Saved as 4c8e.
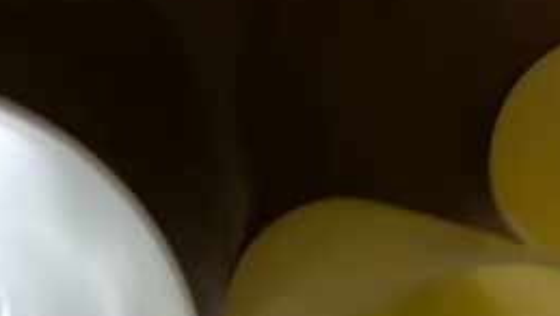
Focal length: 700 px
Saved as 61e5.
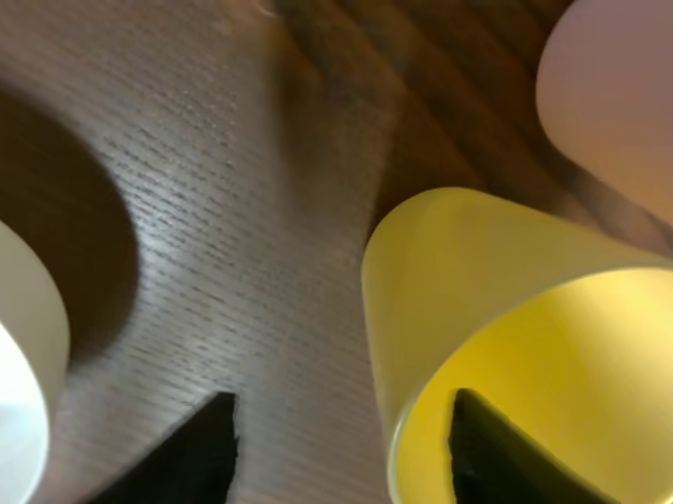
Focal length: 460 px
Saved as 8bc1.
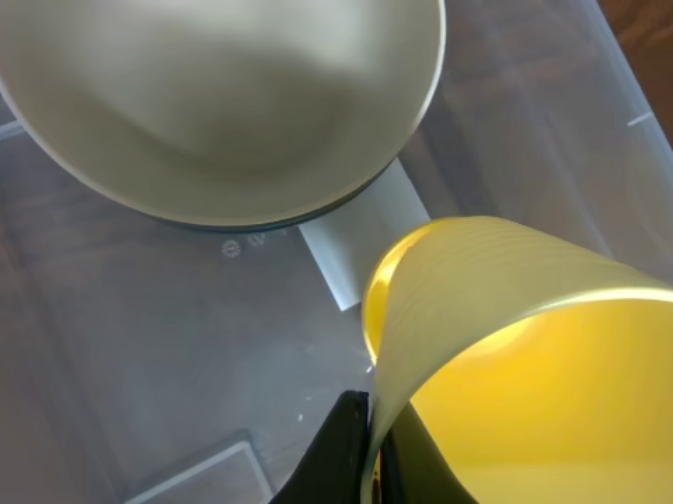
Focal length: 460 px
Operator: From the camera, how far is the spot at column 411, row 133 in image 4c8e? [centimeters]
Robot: 18.2 cm
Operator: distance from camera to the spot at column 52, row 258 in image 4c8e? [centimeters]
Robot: 16.6 cm
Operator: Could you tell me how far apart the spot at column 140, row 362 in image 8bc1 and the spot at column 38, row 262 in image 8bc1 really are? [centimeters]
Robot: 7.5 cm
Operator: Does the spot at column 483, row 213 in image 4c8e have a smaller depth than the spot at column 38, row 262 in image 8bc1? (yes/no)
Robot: Yes
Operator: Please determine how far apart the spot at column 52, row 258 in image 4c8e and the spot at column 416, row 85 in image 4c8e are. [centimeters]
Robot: 9.9 cm
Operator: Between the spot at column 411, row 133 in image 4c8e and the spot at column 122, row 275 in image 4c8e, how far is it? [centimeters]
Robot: 8.0 cm
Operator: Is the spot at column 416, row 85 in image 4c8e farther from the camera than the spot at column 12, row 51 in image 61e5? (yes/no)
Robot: Yes
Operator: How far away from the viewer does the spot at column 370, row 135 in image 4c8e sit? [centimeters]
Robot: 18.0 cm
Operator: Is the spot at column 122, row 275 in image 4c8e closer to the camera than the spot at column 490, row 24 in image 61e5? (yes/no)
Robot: No
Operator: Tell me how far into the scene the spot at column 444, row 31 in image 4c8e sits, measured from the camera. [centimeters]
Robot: 17.9 cm
